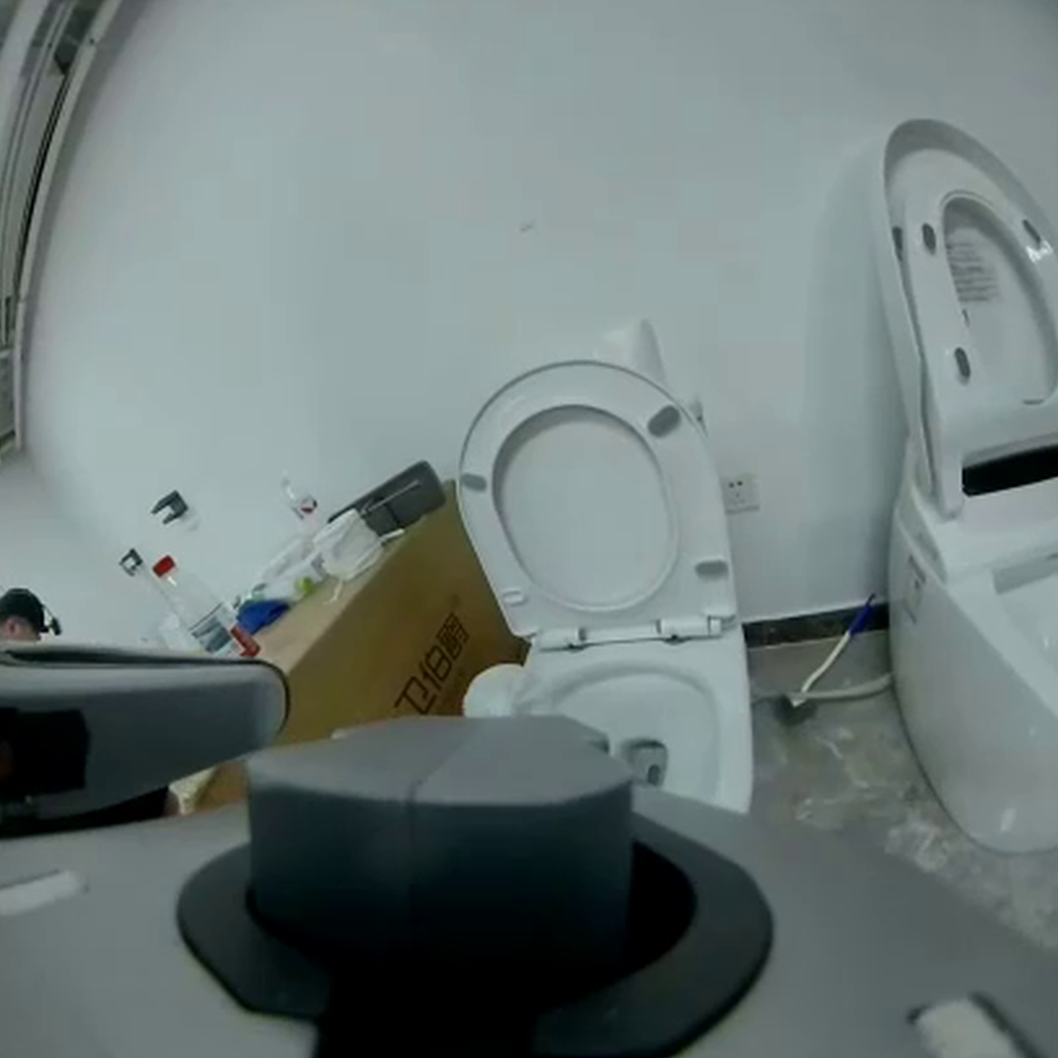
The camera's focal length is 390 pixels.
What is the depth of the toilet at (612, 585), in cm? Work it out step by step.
Physical span ~ 35.1 cm
Opposite edges: (493, 588), (732, 582)
Span in the image = sqrt((732 - 493)**2 + (588 - 582)**2) = 239 px
Distance from the camera = focal length * physical span / span in the image = 390 * 35.1 / 239 = 57.3 cm
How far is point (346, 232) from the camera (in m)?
0.611
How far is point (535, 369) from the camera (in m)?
0.433
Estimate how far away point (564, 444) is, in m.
0.476
